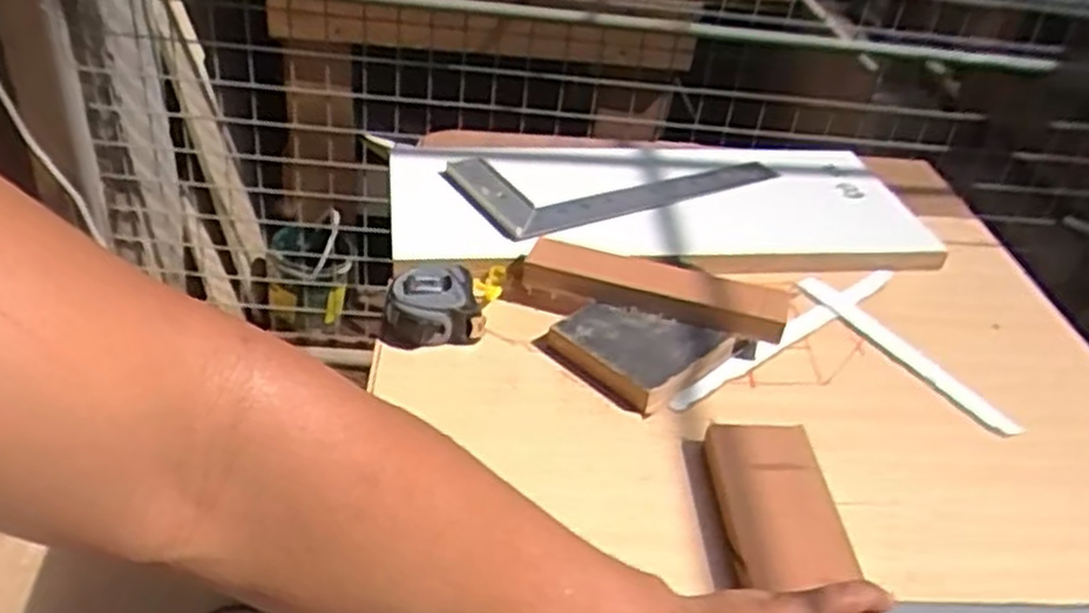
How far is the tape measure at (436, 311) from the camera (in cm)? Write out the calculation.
Endpoints: (383, 306), (480, 306)
Physical size: about 7.3 cm
Size in the image = 480 - 383 = 97 px
Focal length: about 860 px
Depth = focal length * physical size / size in the image = 860 * 7.3 / 97 = 64.7 cm
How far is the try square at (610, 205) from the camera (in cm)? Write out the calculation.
Endpoints: (442, 173), (776, 177)
Physical size: about 33.2 cm
Size in the image = sqrt((776 - 442)^2 + (177 - 173)^2) = 334 px
Depth = focal length * physical size / size in the image = 860 * 33.2 / 334 = 85.5 cm
